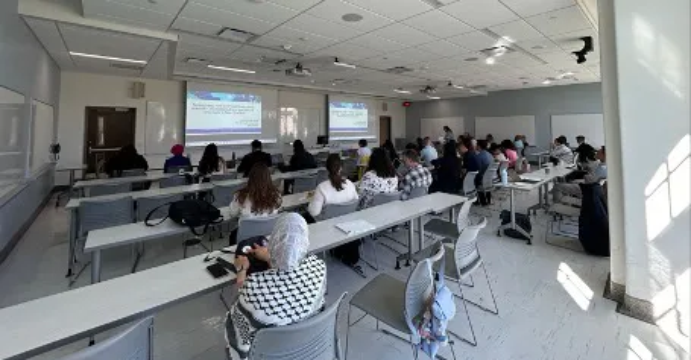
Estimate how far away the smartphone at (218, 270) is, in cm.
172.6
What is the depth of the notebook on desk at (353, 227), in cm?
250.0
